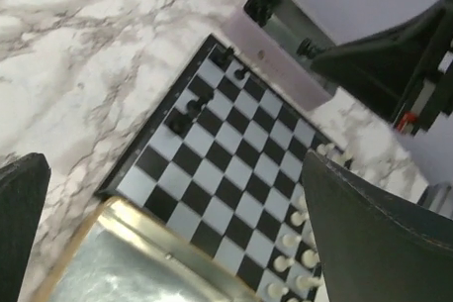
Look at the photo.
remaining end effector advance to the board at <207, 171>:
7.1 inches
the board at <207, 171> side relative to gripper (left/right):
right
